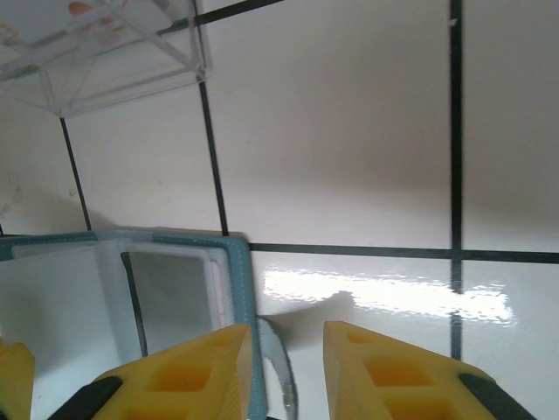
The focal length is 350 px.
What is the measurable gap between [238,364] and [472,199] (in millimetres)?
96

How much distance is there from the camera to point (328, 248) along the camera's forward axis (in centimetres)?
14.6

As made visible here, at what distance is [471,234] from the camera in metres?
0.122

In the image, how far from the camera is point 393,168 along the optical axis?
0.416ft

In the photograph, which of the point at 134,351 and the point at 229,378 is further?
the point at 134,351

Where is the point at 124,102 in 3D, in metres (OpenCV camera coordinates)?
(-0.078, -0.056, 0.172)

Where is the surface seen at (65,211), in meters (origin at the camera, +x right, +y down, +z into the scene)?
(-0.135, -0.002, 0.215)

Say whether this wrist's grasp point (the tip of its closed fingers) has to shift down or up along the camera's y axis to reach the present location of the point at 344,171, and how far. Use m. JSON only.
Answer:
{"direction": "up", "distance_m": 0.051}

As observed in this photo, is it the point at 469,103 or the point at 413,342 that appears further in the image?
the point at 413,342

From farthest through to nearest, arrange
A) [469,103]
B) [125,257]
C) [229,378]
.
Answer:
[125,257] > [469,103] > [229,378]

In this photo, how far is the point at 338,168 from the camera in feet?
0.445

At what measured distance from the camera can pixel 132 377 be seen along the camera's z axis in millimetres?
64

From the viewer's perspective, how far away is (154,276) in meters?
0.183

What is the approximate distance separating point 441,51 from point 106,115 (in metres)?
0.159

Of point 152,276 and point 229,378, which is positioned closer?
point 229,378

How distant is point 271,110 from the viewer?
0.141 m

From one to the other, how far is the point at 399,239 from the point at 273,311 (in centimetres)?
7.1

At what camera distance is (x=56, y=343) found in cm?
19.7

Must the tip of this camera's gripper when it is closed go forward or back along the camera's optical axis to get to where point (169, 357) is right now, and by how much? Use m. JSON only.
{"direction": "back", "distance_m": 0.022}

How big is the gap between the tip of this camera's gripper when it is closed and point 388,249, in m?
0.062

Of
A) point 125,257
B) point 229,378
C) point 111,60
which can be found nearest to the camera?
point 229,378

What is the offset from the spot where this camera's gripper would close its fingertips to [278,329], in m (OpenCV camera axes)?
(-0.003, 0.022, 0.075)

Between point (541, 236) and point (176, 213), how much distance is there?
15.3cm

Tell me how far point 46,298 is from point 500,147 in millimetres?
233

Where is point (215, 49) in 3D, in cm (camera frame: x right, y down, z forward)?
(-2.7, -6.9, 14.4)

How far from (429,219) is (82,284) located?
0.186m

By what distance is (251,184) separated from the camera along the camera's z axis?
0.154 metres
